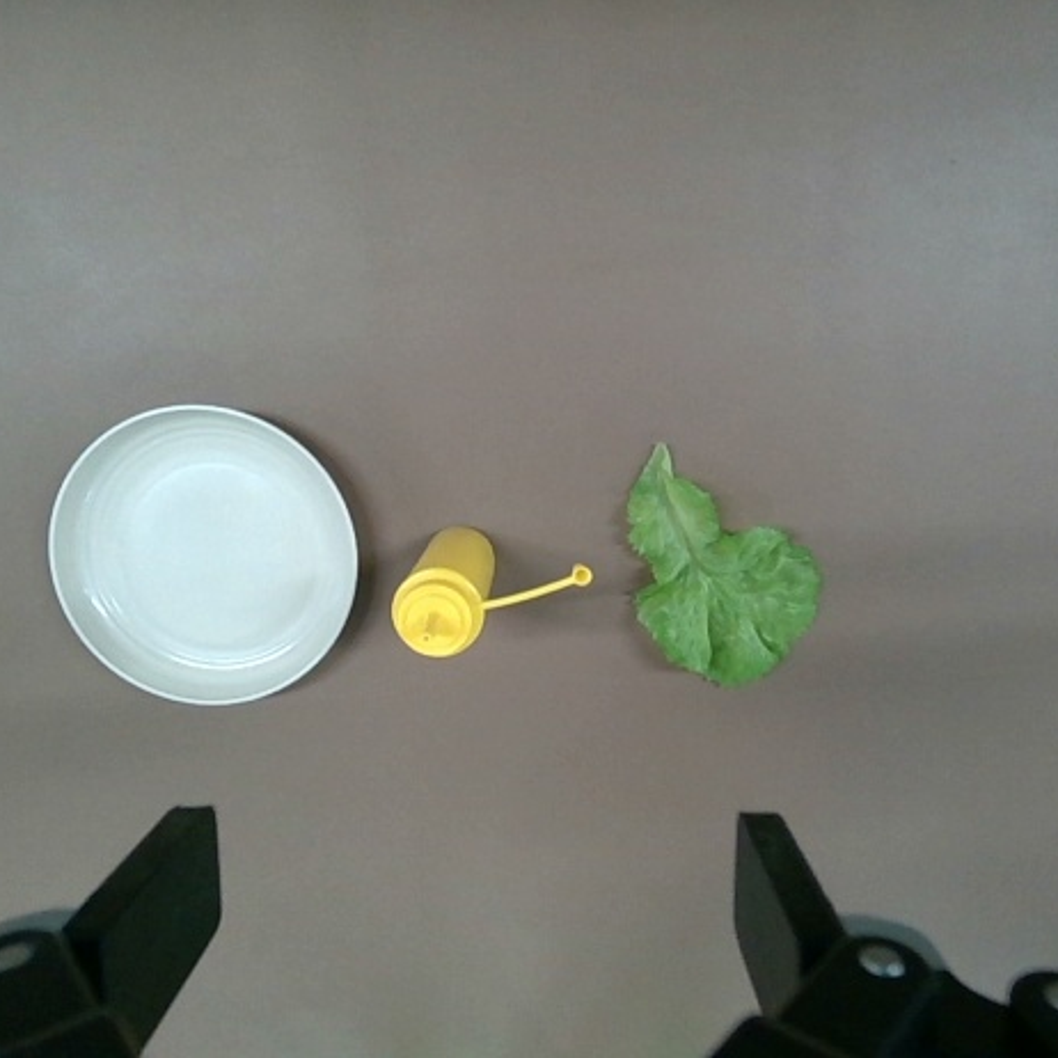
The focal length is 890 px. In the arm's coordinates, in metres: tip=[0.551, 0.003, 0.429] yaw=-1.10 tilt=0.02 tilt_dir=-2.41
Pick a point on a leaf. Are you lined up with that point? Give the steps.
Leaf: at (729, 601)
Going straight down, the gripper lands at: (518, 516)
Gap right in the image ≈ 0.139 m
Gap up in the image ≈ -0.057 m
Image right, in the arm's axes = (cos(yaw), sin(yaw)) = (cos(-1.10), sin(-1.10)) = (0.454, -0.891)
Image up, in the arm's axes = (-sin(yaw), cos(yaw)) = (0.891, 0.454)
Move = gap right × image right + gap up × image up = 0.139 × (0.454, -0.891) + (-0.057) × (0.891, 0.454) = (0.012, -0.150) m
Goal = tip + move = (0.551, 0.003) + (0.012, -0.150) = (0.563, -0.147) m
Distance to move = √(0.012² + (-0.150)²) = 0.150 m
Lined up (within 0.02 m)? 0.150 ≥ 0.02, so no
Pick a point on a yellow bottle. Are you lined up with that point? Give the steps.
Yellow bottle: at (438, 610)
Going straight down, the gripper lands at: (518, 516)
Gap right in the image ≈ -0.039 m
Gap up in the image ≈ -0.027 m
Image right, in the arm's axes = (cos(yaw), sin(yaw)) = (cos(-1.10), sin(-1.10)) = (0.454, -0.891)
Image up, in the arm's axes = (-sin(yaw), cos(yaw)) = (0.891, 0.454)
Move = gap right × image right + gap up × image up = -0.039 × (0.454, -0.891) + (-0.027) × (0.891, 0.454) = (-0.042, 0.022) m
Goal = tip + move = (0.551, 0.003) + (-0.042, 0.022) = (0.509, 0.025) m
Distance to move = √((-0.042)² + 0.022²) = 0.047 m
Lined up (within 0.02 m)? 0.047 ≥ 0.02, so no
